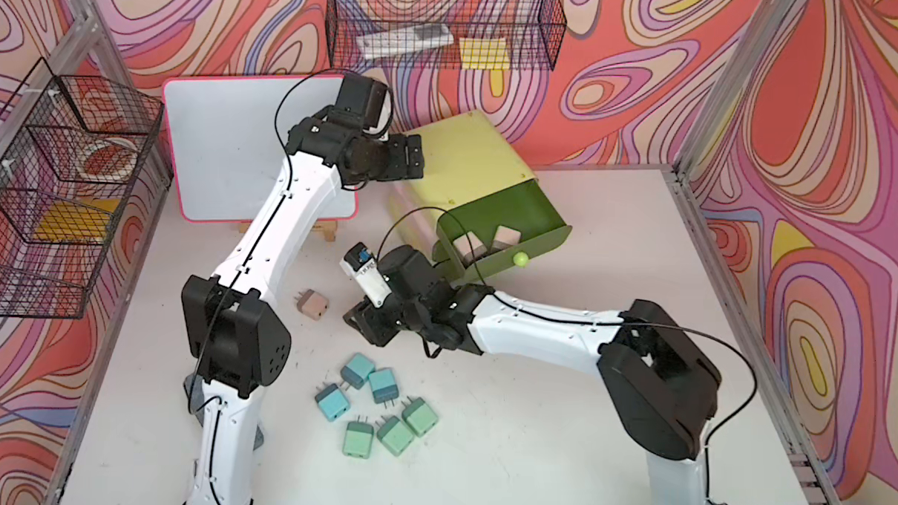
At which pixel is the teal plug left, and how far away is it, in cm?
(330, 398), 87.4 cm
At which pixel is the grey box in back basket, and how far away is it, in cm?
(421, 36), 90.1 cm
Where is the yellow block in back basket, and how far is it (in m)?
(476, 50), 0.923 m
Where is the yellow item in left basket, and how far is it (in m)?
(60, 220), 0.728 m
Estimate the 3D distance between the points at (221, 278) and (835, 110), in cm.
91.4
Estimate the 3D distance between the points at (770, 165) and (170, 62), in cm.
113.4
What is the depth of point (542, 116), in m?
1.156
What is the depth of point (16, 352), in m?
0.801
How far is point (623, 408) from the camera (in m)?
0.516
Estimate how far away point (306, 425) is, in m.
0.878
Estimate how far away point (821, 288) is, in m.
0.852
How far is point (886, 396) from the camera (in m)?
0.744
